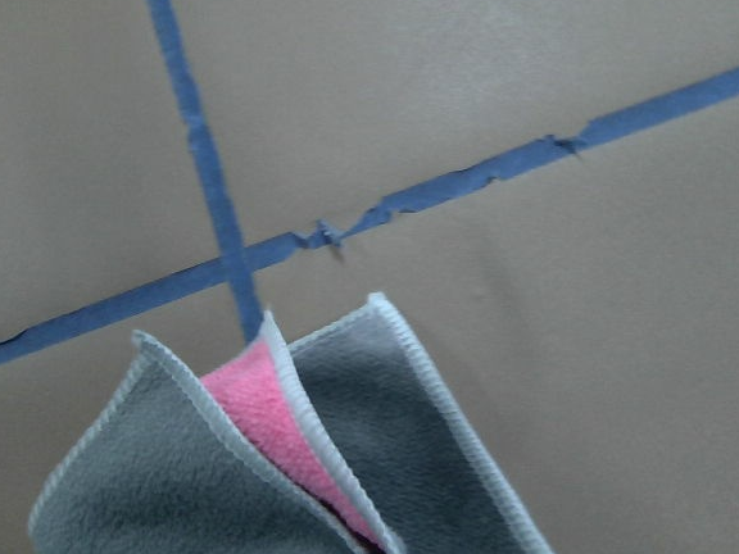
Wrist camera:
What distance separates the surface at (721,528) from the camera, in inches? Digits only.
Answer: 7.6
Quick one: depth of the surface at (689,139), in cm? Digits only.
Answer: 21.7
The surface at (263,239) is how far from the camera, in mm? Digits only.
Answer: 229
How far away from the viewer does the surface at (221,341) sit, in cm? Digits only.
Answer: 22.3
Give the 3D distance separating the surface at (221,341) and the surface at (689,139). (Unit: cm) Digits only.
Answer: 18.6
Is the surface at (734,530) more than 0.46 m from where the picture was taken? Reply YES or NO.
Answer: NO
